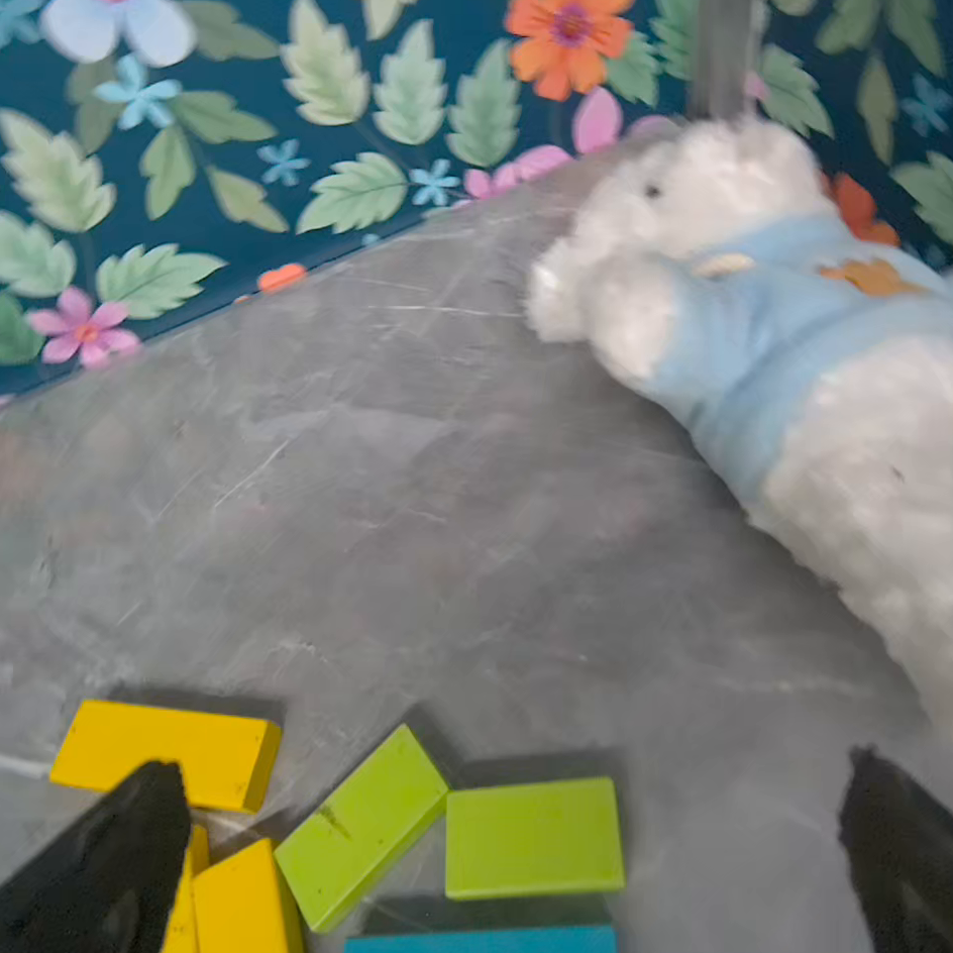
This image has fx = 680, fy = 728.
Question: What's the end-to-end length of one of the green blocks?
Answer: approximately 6.1 cm

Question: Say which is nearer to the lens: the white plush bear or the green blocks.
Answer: the white plush bear

